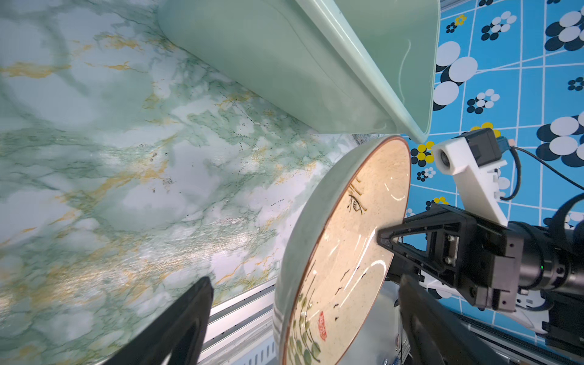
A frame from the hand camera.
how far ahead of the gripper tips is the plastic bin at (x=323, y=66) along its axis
About 14.5 centimeters
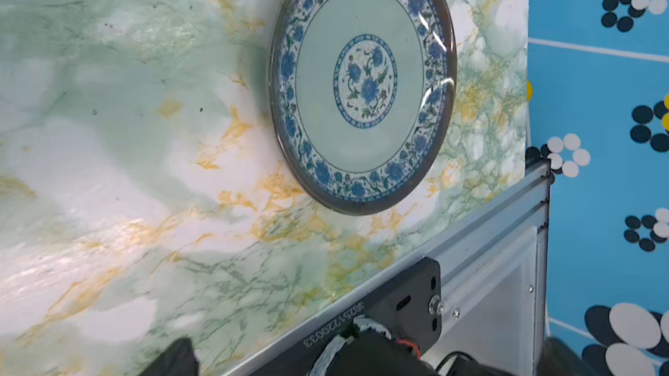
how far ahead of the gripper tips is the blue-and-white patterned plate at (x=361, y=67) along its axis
About 17.7 centimeters
